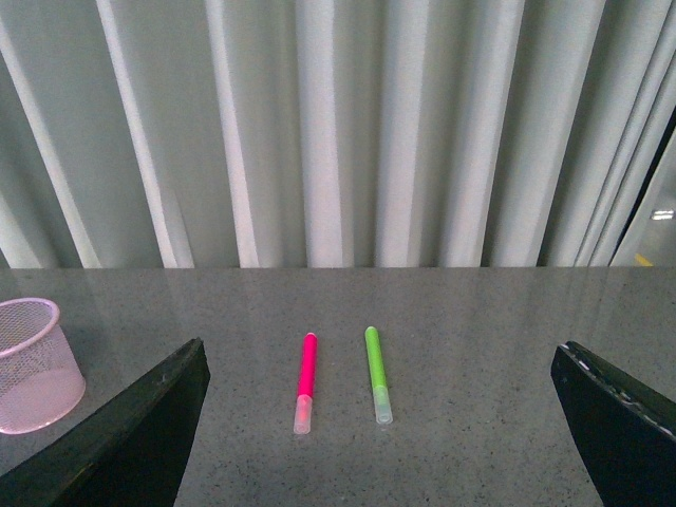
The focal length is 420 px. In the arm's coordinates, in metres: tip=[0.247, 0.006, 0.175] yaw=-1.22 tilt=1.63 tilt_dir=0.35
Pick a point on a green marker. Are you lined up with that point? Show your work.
Green marker: at (381, 398)
Going straight down, the gripper lands: below the picture
Offset right in the picture: about 0.026 m
Offset up in the picture: about 0.232 m
Picture right, in the arm's axes = (cos(yaw), sin(yaw)) = (cos(-1.22), sin(-1.22)) = (0.344, -0.939)
Picture up, in the arm's axes = (-sin(yaw), cos(yaw)) = (0.939, 0.344)
Move = offset right * picture right + offset up * picture up = 0.026 * (0.344, -0.939) + 0.232 * (0.939, 0.344) = (0.227, 0.055) m
New position = tip + move = (0.247, 0.006) + (0.227, 0.055) = (0.474, 0.061) m
Length of the move = sqrt(0.227^2 + 0.055^2) = 0.234 m
Lined up (within 0.02 m)? 0.234 >= 0.02, so no
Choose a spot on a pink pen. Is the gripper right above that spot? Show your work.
Pink pen: at (306, 382)
Going straight down, the gripper lands: below the picture
Offset right in the picture: about -0.049 m
Offset up in the picture: about 0.252 m
Picture right, in the arm's axes = (cos(yaw), sin(yaw)) = (cos(-1.22), sin(-1.22)) = (0.344, -0.939)
Picture up, in the arm's axes = (-sin(yaw), cos(yaw)) = (0.939, 0.344)
Move = offset right * picture right + offset up * picture up = -0.049 * (0.344, -0.939) + 0.252 * (0.939, 0.344) = (0.220, 0.133) m
New position = tip + move = (0.247, 0.006) + (0.220, 0.133) = (0.467, 0.139) m
Length of the move = sqrt(0.220^2 + 0.133^2) = 0.257 m
Lined up (within 0.02 m)? 0.257 >= 0.02, so no
